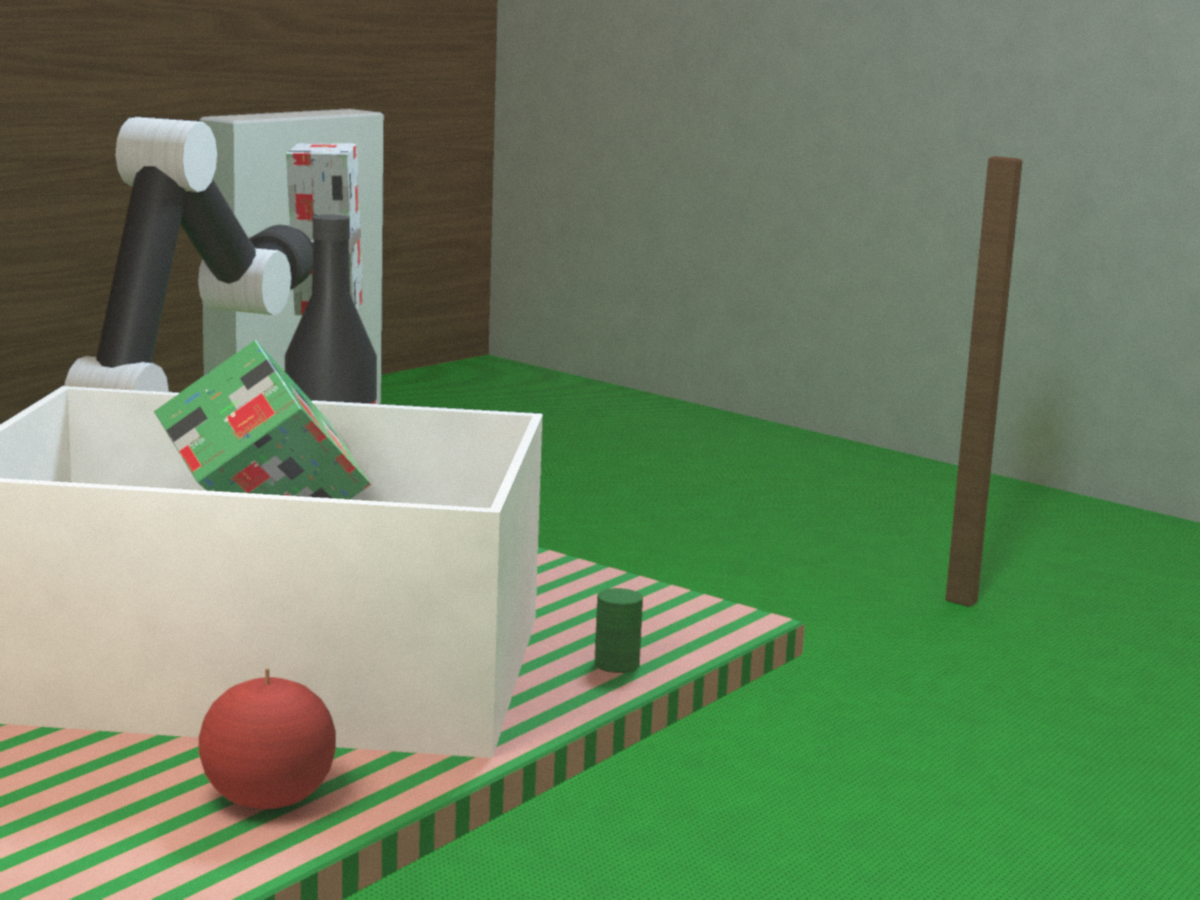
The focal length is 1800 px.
<question>I need to know: is the spot at pixel 144,561 nearer the camera than the spot at pixel 405,494 is? Write 1 for yes and 0 for no.</question>
<answer>1</answer>
<question>How far off is the cylinder at 618,630 from whoever took this picture? (Unit: metres) A rough figure will do. Number only.</question>
<answer>1.3</answer>
<question>Which is farther from the spot the photo was taken from, the spot at pixel 78,449 or the box at 258,433?</question>
<answer>spot at pixel 78,449</answer>
<question>Could you estimate how far the spot at pixel 1014,773 is from the camera? (Unit: metres) A rough figure will do. Number only.</question>
<answer>2.8</answer>
<question>I'm wondering how far the spot at pixel 295,539 is from the cylinder at 618,630. (Unit: metres) A rough figure will do. Number only.</question>
<answer>0.3</answer>
<question>What distance separates the spot at pixel 144,561 from the spot at pixel 344,374? (Unit: metres) A rough figure will do. Number only.</question>
<answer>0.3</answer>
<question>Work out which of the spot at pixel 217,422 and the spot at pixel 344,374 is closer to the camera.</question>
<answer>spot at pixel 217,422</answer>
<question>Give me the direct distance from the box at 258,433 to the spot at pixel 405,494. (Unit: metres) A rough figure will do. Number only.</question>
<answer>0.2</answer>
